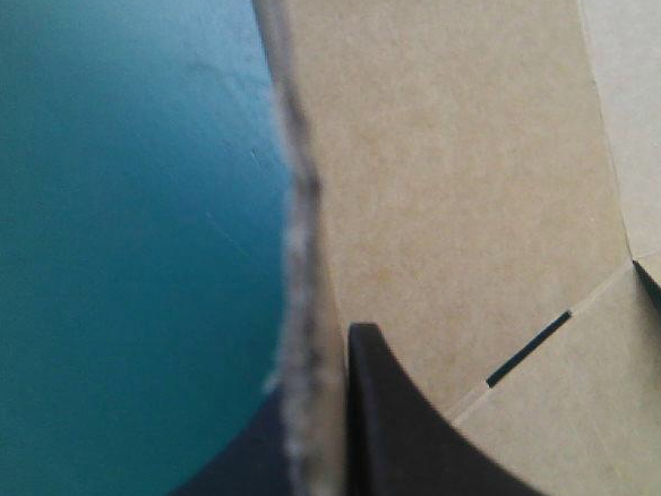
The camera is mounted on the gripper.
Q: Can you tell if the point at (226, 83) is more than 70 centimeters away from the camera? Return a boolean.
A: false
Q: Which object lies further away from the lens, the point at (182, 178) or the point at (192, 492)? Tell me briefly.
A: The point at (182, 178), it's more distant.
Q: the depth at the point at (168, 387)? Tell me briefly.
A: About 30.6 centimeters from the camera.
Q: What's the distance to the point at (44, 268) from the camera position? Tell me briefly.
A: Maybe 30.9 centimeters.
